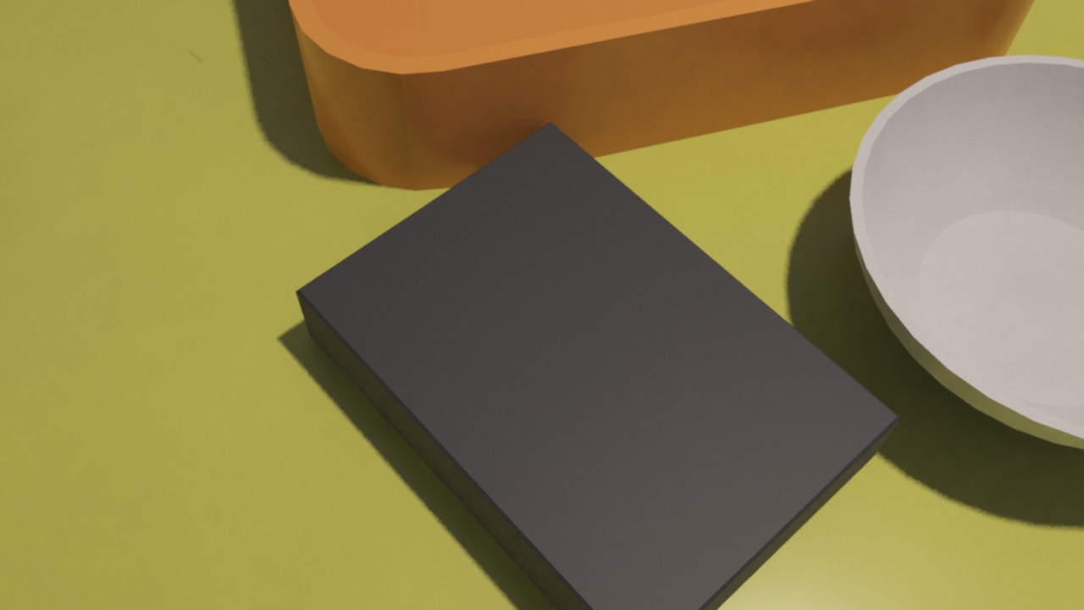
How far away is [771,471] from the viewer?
246 millimetres

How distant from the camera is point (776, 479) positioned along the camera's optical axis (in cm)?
24.5

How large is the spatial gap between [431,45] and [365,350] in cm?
13.0

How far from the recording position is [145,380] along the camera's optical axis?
0.923ft

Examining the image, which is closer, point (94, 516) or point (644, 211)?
point (94, 516)

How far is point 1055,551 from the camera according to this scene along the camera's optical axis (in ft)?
0.859

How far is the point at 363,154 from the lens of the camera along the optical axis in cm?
31.0

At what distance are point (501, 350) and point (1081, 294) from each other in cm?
16.8

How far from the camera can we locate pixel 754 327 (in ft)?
0.876

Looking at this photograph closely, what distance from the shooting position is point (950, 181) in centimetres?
31.0

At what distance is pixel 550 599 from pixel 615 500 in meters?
0.031

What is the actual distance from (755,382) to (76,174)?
0.211 m

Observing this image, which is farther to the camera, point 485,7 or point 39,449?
point 485,7

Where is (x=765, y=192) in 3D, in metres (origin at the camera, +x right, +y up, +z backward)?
(0.068, 0.034, -0.321)

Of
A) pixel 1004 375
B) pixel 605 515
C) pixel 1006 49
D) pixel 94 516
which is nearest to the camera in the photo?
pixel 605 515

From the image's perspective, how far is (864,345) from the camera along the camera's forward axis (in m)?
0.293

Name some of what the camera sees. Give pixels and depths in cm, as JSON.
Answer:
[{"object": "box", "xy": [594, 383], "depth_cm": 25.7}]

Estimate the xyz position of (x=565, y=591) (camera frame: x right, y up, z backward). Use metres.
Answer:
(0.005, -0.064, -0.234)
